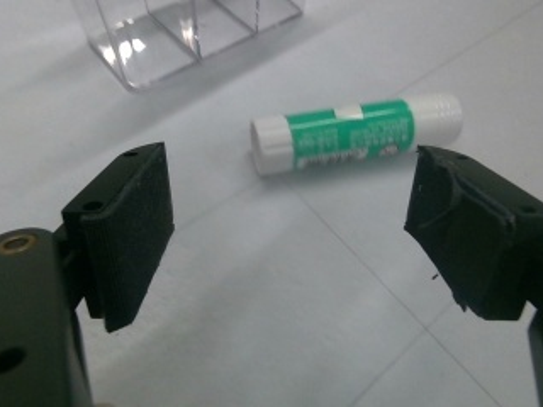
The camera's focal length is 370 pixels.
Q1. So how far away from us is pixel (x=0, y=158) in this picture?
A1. The z-distance from the camera to pixel (x=0, y=158) is 169 millimetres.

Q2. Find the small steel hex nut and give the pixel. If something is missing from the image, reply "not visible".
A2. not visible

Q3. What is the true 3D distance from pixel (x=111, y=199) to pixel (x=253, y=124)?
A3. Between pixel (x=111, y=199) and pixel (x=253, y=124), the distance is 93 millimetres.

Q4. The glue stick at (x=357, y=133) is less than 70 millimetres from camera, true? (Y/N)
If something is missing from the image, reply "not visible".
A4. N

